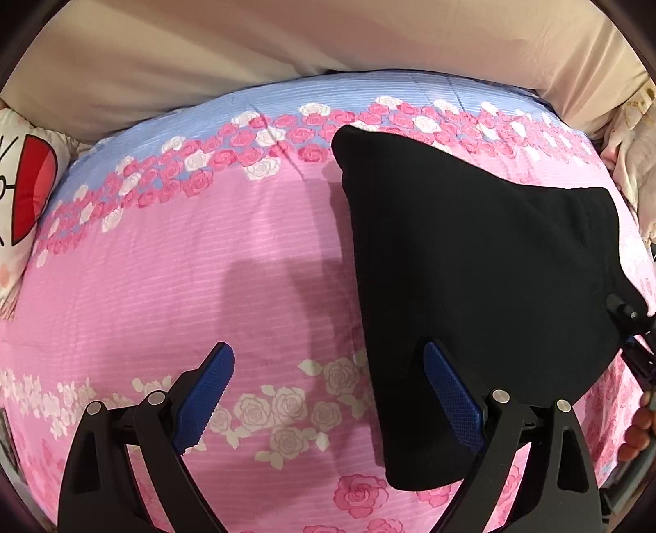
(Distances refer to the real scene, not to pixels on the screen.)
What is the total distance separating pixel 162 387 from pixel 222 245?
0.126 metres

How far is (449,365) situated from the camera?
0.087m

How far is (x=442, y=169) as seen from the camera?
143mm

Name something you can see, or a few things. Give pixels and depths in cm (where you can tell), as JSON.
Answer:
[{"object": "beige pillow", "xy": [286, 37]}, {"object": "floral bedsheet", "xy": [204, 287], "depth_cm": 18.1}]

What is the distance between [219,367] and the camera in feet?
0.323

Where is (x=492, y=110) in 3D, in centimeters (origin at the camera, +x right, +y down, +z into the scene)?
(26.9, -27.1, 28.4)

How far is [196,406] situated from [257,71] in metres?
0.385

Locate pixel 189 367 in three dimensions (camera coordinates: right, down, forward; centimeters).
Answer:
(-10.2, 6.7, 15.6)

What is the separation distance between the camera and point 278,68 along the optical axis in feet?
0.858

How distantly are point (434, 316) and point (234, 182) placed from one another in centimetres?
20.9

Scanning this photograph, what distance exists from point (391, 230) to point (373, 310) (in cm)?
4.5

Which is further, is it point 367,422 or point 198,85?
point 198,85

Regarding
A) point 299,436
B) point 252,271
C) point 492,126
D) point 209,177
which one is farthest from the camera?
point 492,126

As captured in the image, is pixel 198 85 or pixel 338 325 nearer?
pixel 338 325

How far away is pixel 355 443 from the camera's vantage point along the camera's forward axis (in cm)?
14.0

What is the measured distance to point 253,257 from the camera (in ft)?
0.624

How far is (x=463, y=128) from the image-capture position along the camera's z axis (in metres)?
0.262

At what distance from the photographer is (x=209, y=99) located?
28.2 centimetres
